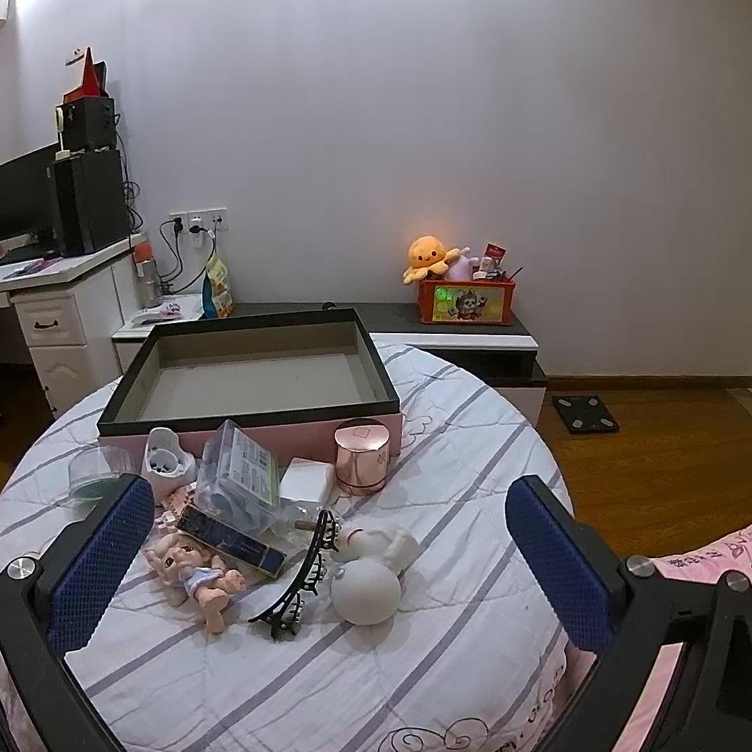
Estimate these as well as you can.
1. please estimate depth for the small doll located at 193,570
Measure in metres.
0.240
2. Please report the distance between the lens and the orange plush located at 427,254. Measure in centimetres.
136.5
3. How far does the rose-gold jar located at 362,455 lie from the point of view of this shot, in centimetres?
32.8
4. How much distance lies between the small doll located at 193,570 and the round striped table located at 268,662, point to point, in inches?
3.1
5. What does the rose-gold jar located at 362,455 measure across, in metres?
0.045
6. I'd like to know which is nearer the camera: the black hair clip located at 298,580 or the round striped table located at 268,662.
round striped table
